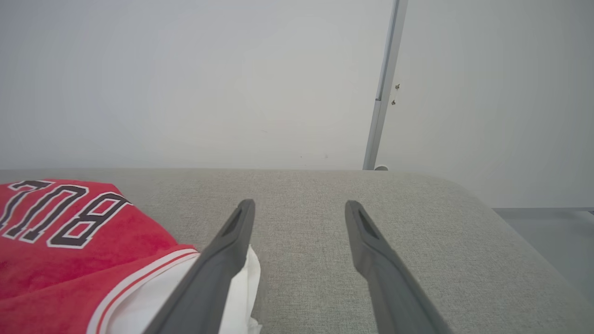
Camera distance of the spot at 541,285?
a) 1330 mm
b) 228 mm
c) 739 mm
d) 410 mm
b) 228 mm
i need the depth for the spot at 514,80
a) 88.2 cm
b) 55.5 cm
b) 55.5 cm
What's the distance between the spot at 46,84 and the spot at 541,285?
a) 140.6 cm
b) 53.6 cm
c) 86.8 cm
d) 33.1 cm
c) 86.8 cm
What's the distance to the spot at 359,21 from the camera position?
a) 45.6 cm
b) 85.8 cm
a) 45.6 cm
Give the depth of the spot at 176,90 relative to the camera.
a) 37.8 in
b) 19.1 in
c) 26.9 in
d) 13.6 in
b) 19.1 in
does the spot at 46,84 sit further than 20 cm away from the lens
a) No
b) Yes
b) Yes
